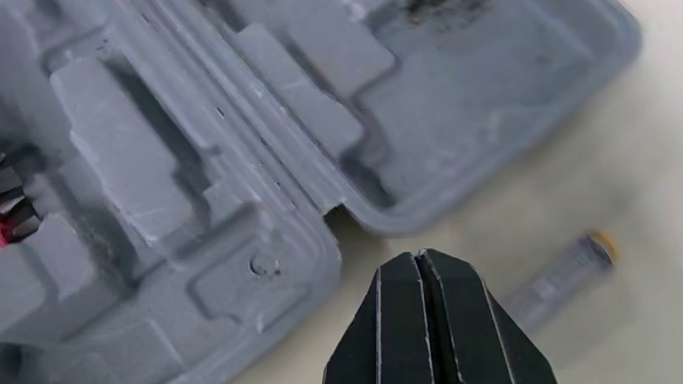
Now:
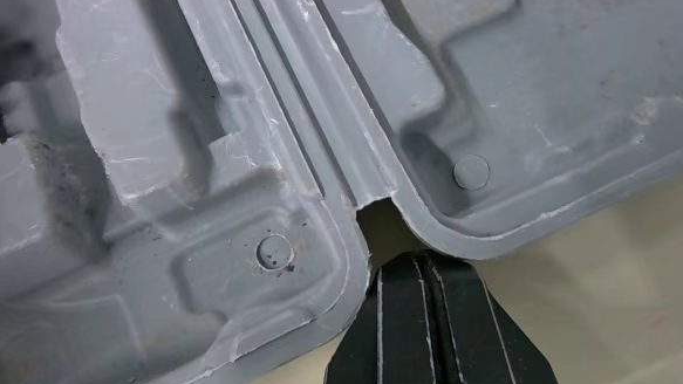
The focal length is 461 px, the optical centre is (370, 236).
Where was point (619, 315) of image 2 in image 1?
hidden
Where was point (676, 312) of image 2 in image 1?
hidden
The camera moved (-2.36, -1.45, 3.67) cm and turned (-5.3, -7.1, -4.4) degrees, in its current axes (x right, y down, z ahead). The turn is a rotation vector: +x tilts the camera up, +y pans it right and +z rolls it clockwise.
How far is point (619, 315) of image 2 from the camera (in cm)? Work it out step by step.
Same point in image 1: hidden, so can't triangulate
Estimated depth: about 9.7 cm
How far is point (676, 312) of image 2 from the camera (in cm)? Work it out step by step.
Same point in image 1: hidden, so can't triangulate
Estimated depth: about 9.7 cm
